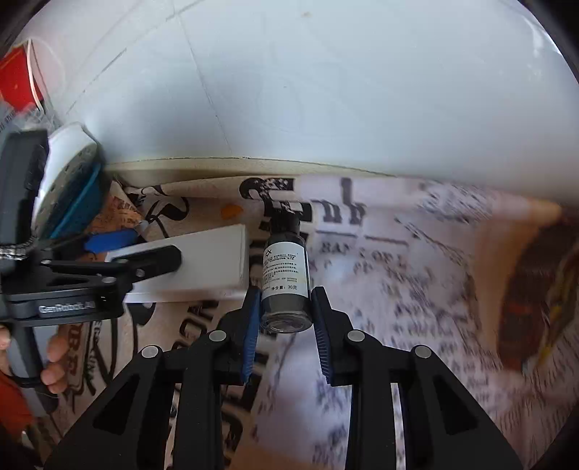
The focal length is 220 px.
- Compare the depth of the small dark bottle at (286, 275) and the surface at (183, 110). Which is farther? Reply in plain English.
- The surface at (183, 110) is the more distant one.
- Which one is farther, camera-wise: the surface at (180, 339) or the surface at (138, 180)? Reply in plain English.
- I think the surface at (138, 180).
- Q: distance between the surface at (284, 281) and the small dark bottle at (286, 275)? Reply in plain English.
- Best guess: 0.004 metres.
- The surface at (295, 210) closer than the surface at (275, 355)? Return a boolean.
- false
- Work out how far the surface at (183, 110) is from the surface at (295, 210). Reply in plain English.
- Around 0.139 metres, point to point.
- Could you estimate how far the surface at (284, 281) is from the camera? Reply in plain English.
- 0.107 metres.
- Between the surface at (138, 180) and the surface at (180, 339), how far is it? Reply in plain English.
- ~0.213 metres
